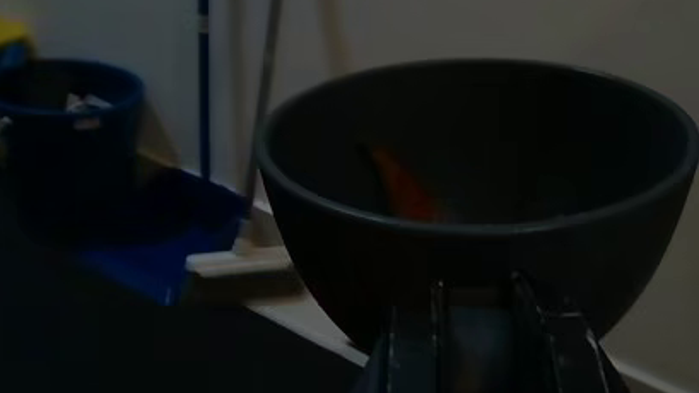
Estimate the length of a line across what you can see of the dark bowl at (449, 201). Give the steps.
Real size ~ 7.6 cm
Edges: (275, 210), (688, 189)
Size in pixels = sqrt((688 - 275)**2 + (210 - 189)**2) = 414 px
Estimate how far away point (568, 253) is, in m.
0.111
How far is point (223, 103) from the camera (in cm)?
124.2
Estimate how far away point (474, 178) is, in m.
0.193
